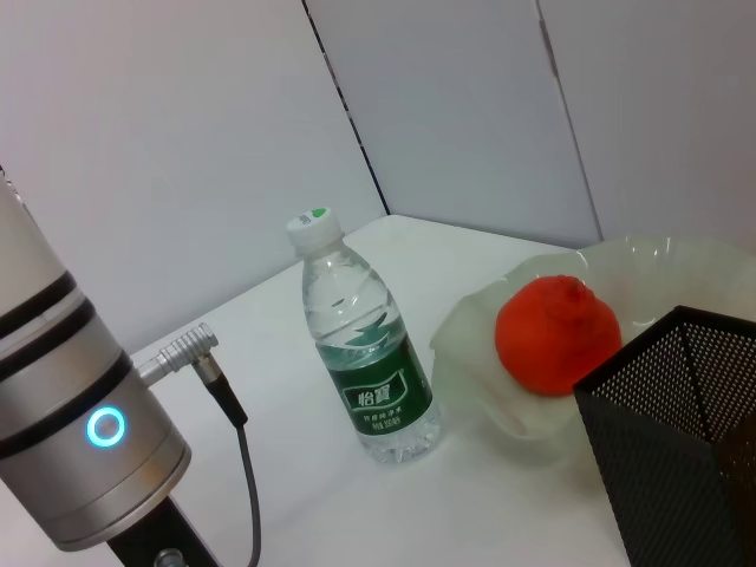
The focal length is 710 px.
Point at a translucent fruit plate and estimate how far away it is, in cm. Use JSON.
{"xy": [663, 266], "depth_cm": 51.7}
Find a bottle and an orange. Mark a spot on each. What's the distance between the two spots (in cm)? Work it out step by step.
Bottle: at (366, 341), depth ≈ 45.0 cm
Orange: at (555, 332), depth ≈ 47.0 cm
Gap across the image ≈ 12.3 cm
Depth gap = 47.0 - 45.0 = 2.0 cm
Straight-line distance = √(gap across the image² + depth gap²) = √(12.3² + 2.0²) = 12.5 cm
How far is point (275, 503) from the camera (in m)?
0.501
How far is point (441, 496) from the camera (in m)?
0.445
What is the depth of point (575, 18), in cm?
55.3
